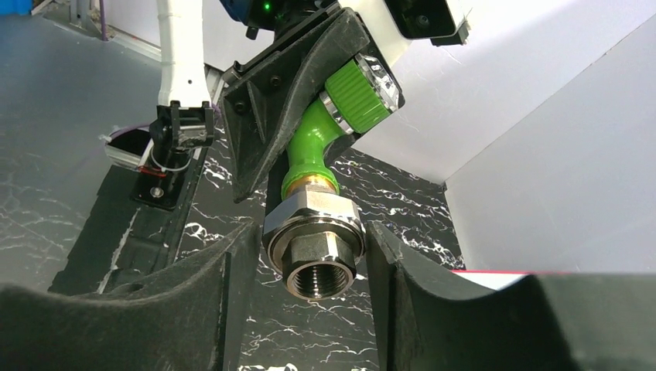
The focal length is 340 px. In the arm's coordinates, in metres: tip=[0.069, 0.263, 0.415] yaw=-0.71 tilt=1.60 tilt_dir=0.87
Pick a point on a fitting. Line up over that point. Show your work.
Fitting: pixel (312, 239)
Spot straight below the gripper: (310, 228)
Offset right in the picture ≈ -0.009 m
Offset up in the picture ≈ -0.020 m
Picture right, in the arm's axes = (cos(yaw), sin(yaw)) = (cos(-0.71), sin(-0.71)) = (0.758, -0.652)
Picture up, in the arm's axes = (-sin(yaw), cos(yaw)) = (0.652, 0.758)
Move = offset right × picture right + offset up × picture up = -0.009 × (0.758, -0.652) + (-0.020) × (0.652, 0.758) = (-0.020, -0.009) m
Goal = tip + move = (0.069, 0.263) + (-0.020, -0.009) = (0.049, 0.254) m
Distance to move = √((-0.020)² + (-0.009)²) = 0.022 m
Lined up already (within 0.02 m)? 0.022 ≥ 0.02, so no
